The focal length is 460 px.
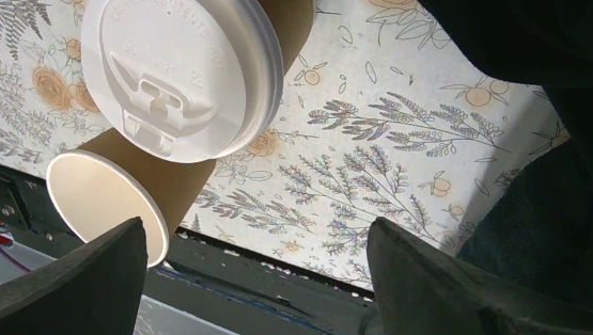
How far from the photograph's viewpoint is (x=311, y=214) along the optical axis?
33.6cm

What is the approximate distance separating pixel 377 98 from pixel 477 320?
198 mm

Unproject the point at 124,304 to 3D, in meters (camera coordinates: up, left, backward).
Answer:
(-0.037, 0.047, -0.121)

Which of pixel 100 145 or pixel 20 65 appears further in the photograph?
pixel 20 65

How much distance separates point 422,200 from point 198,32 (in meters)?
0.186

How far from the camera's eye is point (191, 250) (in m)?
0.419

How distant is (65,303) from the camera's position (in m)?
0.085

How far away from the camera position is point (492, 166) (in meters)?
0.262

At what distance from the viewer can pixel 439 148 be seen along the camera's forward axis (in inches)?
10.56

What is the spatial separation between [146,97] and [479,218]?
205mm

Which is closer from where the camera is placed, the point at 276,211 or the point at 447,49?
the point at 447,49

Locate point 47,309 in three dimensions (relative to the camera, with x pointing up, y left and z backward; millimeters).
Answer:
(-25, 44, -78)

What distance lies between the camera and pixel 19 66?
36.4 centimetres

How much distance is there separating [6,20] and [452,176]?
34.3 centimetres

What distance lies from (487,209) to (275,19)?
174mm

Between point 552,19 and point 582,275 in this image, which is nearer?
point 552,19

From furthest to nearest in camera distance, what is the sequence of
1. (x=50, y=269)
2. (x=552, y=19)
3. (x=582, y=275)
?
(x=582, y=275) > (x=552, y=19) > (x=50, y=269)

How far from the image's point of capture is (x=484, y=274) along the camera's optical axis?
3.85 inches

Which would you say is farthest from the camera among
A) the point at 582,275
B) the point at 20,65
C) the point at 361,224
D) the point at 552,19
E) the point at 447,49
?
the point at 20,65

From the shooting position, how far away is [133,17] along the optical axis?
168mm

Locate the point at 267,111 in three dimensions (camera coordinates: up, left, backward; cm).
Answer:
(2.2, 1.2, -18.2)

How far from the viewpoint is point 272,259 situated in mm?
383

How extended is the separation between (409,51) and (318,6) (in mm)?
53
